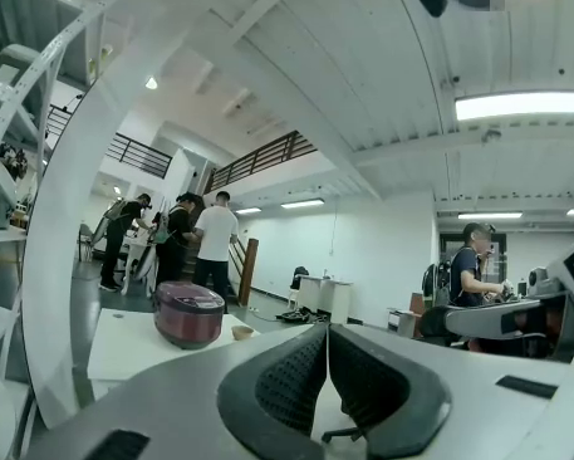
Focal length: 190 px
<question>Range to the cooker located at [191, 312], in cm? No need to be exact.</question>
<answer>In this image, the depth of the cooker located at [191, 312] is roughly 65cm.</answer>
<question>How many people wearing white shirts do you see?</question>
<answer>Just one</answer>
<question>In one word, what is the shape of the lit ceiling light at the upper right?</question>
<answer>Rectangular</answer>
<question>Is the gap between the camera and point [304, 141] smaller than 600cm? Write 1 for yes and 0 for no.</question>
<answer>1</answer>
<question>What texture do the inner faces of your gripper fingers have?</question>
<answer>Dimpled, with small bumps or holes</answer>
